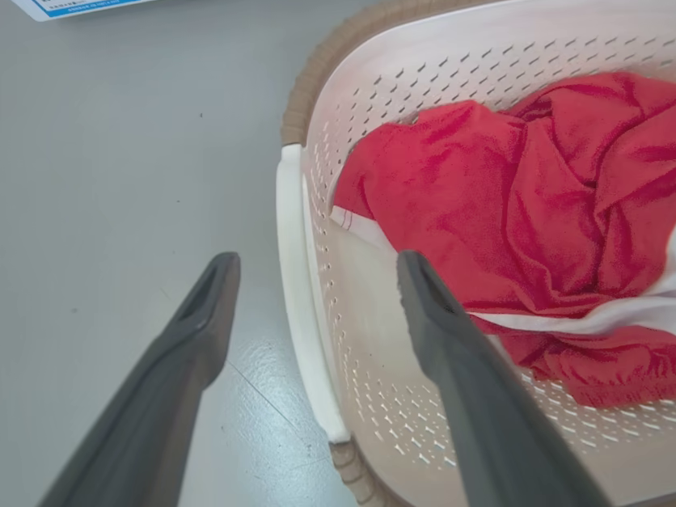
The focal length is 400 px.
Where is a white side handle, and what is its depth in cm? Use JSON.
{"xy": [297, 279], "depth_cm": 14.8}
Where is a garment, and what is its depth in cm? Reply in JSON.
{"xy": [544, 192], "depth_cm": 25.2}
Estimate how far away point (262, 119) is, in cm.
30.5
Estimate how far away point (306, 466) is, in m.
0.295
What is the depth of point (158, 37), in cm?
30.2
